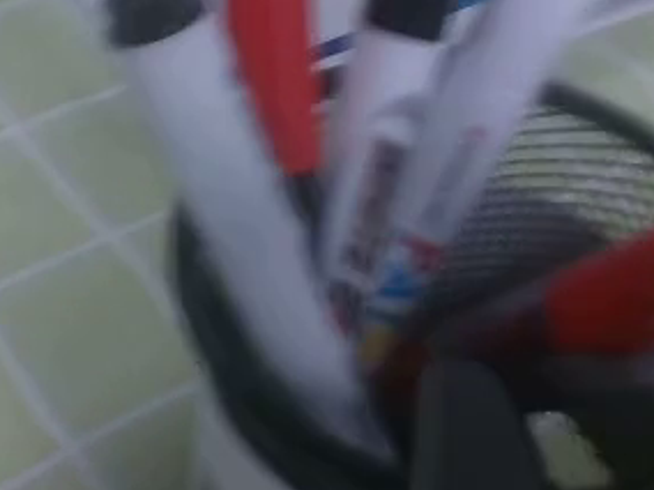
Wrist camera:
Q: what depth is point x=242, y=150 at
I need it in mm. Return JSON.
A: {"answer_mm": 198}
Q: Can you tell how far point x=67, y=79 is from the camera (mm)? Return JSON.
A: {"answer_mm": 375}
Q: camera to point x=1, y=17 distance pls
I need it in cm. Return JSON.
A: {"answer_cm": 39.1}
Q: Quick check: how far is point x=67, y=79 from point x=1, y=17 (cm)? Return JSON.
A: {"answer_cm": 3.4}
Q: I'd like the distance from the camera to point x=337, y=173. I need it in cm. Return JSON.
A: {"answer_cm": 24.4}
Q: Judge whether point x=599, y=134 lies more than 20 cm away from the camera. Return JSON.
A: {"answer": true}
